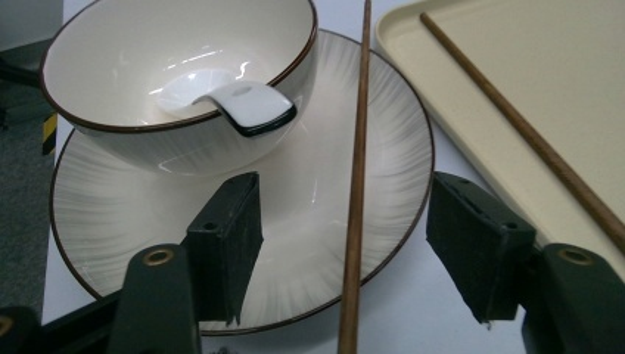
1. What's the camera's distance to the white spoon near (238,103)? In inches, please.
~3.6 inches
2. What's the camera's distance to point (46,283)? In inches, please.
~6.0 inches
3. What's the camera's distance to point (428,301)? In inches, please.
~5.5 inches
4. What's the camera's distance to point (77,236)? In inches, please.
~5.4 inches
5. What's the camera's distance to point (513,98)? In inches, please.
~7.8 inches
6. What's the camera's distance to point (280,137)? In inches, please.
~5.6 inches
